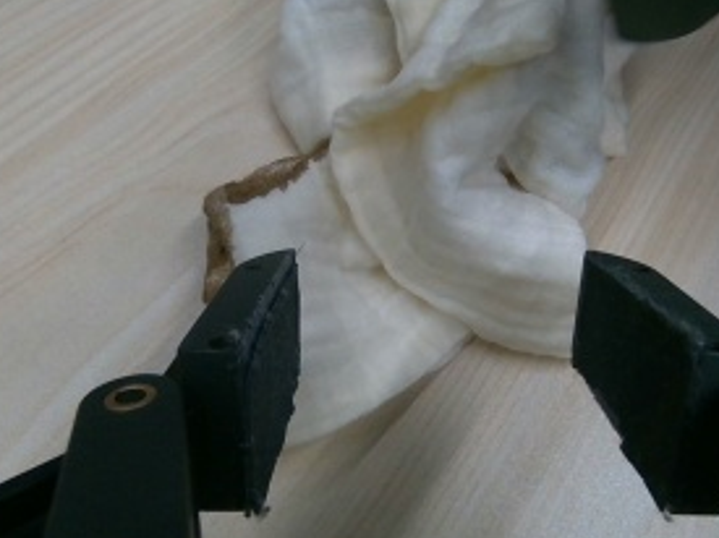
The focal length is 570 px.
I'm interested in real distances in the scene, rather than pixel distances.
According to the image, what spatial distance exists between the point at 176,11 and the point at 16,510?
16.8cm

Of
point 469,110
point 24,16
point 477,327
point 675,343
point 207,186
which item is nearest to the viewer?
point 675,343

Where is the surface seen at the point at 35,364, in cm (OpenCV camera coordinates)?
(-7.5, 2.2, 13.5)

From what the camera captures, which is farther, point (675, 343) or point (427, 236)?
point (427, 236)

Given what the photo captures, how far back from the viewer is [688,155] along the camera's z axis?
175mm

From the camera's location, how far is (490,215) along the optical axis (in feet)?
0.395

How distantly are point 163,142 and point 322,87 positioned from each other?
0.049 meters

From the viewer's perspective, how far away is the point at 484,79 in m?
0.110

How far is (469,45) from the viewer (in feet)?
0.356

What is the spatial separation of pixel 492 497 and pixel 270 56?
5.66 inches

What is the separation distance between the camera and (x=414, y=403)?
0.136 meters

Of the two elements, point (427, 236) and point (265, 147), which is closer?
point (427, 236)

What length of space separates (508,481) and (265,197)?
0.277 ft

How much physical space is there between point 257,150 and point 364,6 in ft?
0.165

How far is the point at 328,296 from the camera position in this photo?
12.8 cm

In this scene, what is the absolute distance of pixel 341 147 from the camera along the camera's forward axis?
0.132 meters

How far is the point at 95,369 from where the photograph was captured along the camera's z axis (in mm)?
135

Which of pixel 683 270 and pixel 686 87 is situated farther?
pixel 686 87

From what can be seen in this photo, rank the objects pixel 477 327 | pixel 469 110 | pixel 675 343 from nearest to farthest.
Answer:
pixel 675 343
pixel 469 110
pixel 477 327

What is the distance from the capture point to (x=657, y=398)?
73mm

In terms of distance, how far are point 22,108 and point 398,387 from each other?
133mm

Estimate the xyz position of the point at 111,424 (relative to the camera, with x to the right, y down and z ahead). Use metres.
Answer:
(-0.026, 0.017, 0.062)

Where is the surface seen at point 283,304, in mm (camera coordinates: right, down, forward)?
(-11, 5, 86)
